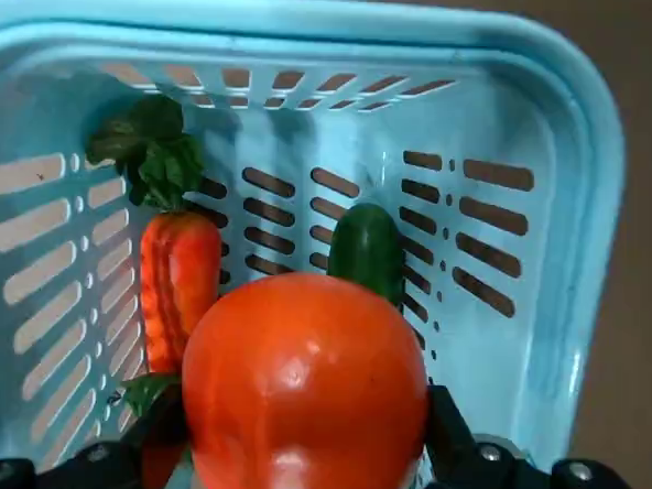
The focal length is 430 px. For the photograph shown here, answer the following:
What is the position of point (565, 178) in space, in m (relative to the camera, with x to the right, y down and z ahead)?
(0.078, -0.021, 0.137)

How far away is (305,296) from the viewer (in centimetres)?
12.7

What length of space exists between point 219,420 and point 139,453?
0.022m

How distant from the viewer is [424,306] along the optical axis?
0.234 m

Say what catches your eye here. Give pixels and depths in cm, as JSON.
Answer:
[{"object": "red-orange carrot", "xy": [177, 284], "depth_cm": 22.3}, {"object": "smooth green cucumber", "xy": [366, 251], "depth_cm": 24.5}]

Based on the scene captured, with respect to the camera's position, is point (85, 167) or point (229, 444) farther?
point (85, 167)

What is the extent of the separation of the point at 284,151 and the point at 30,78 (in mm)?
154

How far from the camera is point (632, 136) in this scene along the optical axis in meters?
0.301

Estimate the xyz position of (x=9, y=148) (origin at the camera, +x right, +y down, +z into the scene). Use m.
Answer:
(-0.092, -0.028, 0.124)

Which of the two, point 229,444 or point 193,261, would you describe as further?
point 193,261

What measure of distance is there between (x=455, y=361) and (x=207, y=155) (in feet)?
0.575

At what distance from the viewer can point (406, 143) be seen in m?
0.243

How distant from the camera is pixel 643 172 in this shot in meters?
0.311

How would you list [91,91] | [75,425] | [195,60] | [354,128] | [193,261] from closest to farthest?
1. [195,60]
2. [91,91]
3. [75,425]
4. [193,261]
5. [354,128]

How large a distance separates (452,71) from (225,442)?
126mm

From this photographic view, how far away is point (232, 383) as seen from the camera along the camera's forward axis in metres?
0.119

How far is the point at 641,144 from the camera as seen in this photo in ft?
0.999

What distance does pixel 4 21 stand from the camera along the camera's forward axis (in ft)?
0.295
